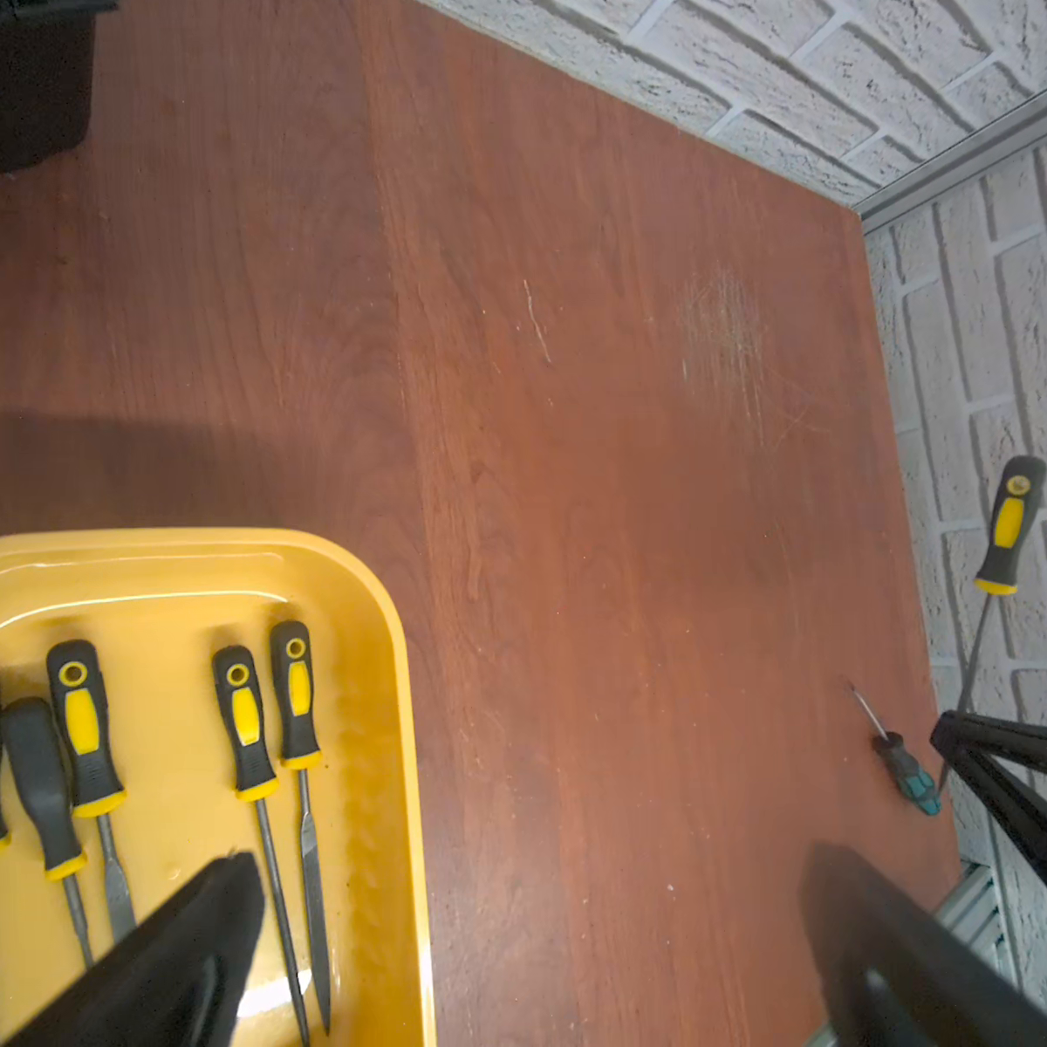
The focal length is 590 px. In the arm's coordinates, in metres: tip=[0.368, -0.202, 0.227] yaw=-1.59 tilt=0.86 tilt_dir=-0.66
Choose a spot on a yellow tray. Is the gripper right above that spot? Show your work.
Yellow tray: pixel (157, 594)
Where the gripper would land: (274, 728)
Error right in the image ≈ -0.051 m
Error up in the image ≈ 0.055 m
Image right, in the arm's axes = (cos(yaw), sin(yaw)) = (cos(-1.59), sin(-1.59)) = (-0.019, -1.000)
Image up, in the arm's axes = (-sin(yaw), cos(yaw)) = (1.000, -0.019)
Move = error right × image right + error up × image up = -0.051 × (-0.019, -1.000) + 0.055 × (1.000, -0.019) = (0.056, 0.050) m
New position = tip + move = (0.368, -0.202) + (0.056, 0.050) = (0.424, -0.152) m
Length of the move = √(0.056² + 0.050²) = 0.075 m
Lined up (within 0.02 m)? 0.075 ≥ 0.02, so no
